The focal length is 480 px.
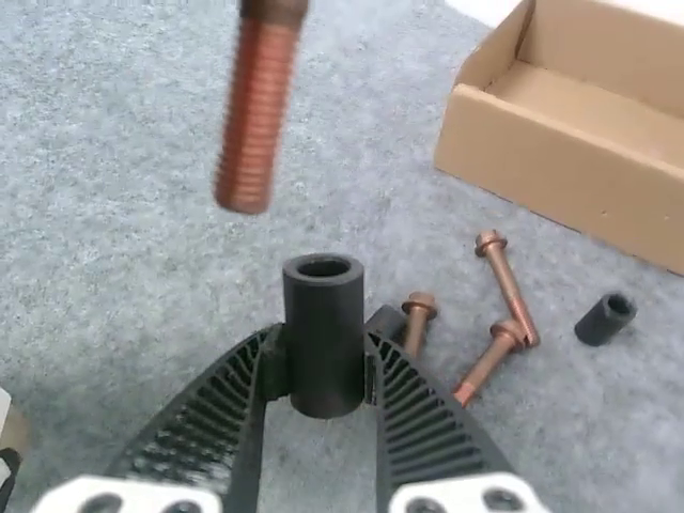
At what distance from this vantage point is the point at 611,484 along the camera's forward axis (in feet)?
0.767

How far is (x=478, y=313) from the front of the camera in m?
0.285

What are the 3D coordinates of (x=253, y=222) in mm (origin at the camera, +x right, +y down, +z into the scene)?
(-64, -22, 313)

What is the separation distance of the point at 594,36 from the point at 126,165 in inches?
15.24

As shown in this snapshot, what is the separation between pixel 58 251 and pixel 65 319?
1.93 inches

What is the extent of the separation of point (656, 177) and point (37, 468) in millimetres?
348

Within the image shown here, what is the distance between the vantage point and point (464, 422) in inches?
3.61

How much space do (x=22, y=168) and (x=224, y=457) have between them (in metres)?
0.328

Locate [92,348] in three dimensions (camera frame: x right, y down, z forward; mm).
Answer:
(-136, 48, 254)

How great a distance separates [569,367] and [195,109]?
31.7cm

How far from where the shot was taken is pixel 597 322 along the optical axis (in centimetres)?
26.3

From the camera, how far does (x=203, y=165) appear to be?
0.340 metres

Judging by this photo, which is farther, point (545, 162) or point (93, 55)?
point (93, 55)

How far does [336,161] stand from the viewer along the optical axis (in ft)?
1.158

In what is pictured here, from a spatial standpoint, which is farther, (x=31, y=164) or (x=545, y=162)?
(x=31, y=164)

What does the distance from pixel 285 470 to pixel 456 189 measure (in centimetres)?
21.8

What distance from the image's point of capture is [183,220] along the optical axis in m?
0.309

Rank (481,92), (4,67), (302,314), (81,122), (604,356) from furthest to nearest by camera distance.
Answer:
(4,67) → (81,122) → (481,92) → (604,356) → (302,314)

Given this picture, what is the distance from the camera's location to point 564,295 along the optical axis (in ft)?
0.977

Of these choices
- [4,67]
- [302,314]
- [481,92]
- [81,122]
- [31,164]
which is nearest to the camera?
[302,314]

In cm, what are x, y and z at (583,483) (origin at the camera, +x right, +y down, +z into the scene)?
(11.1, 10.9, 23.3)

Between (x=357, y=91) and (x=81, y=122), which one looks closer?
(x=81, y=122)

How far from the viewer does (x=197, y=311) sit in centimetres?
27.2
